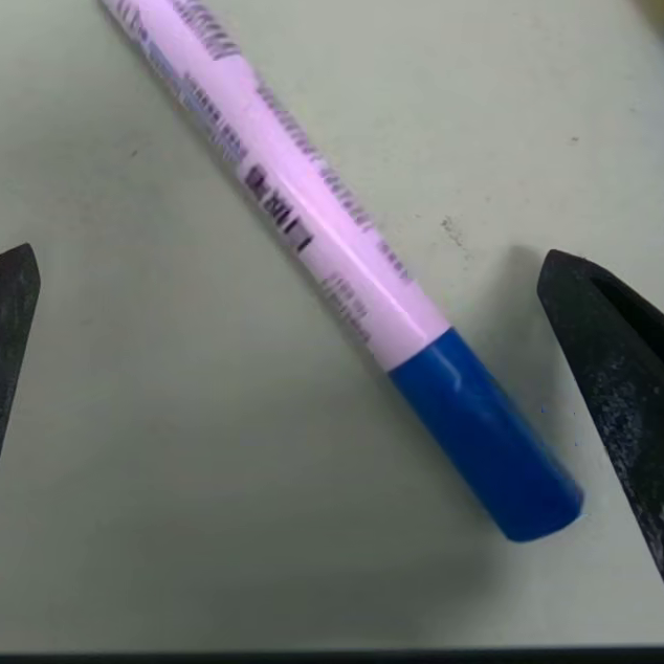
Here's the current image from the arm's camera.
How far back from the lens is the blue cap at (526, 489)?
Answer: About 12.0 centimeters
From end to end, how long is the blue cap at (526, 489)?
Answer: About 4.0 centimeters
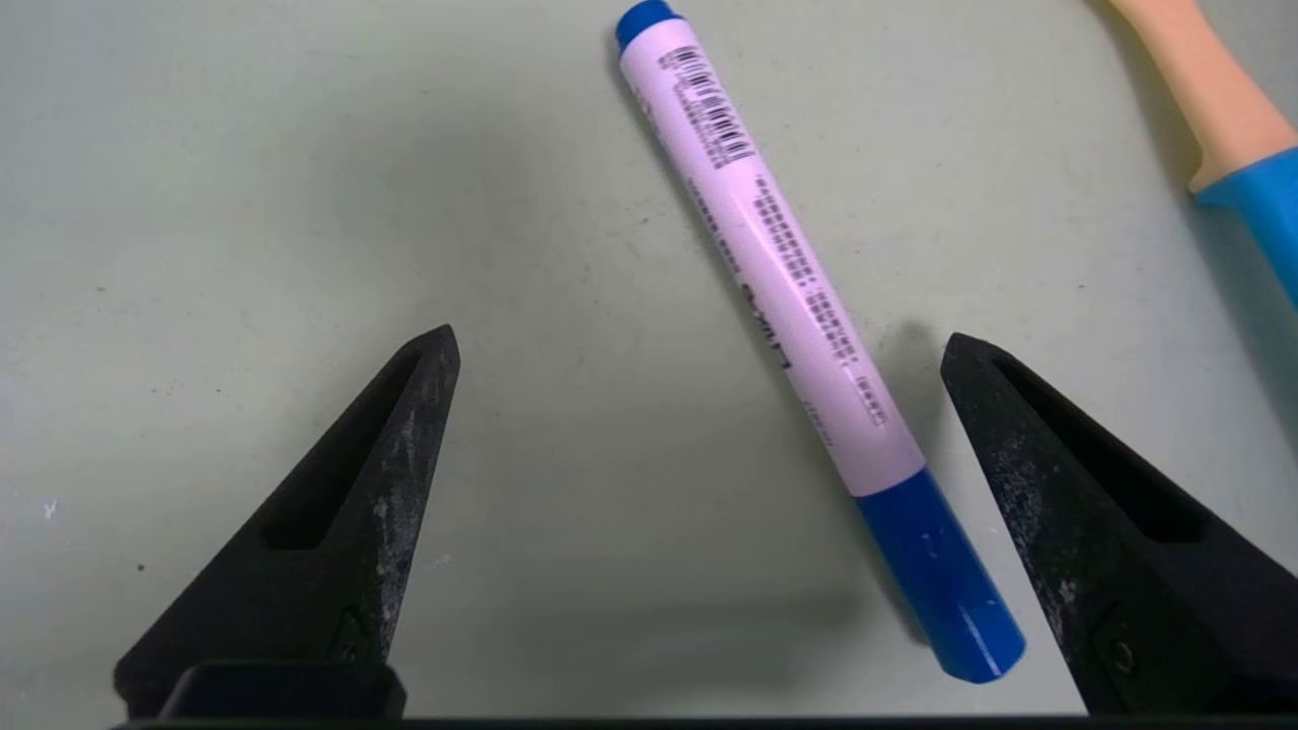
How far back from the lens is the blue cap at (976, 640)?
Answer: About 11.9 centimeters
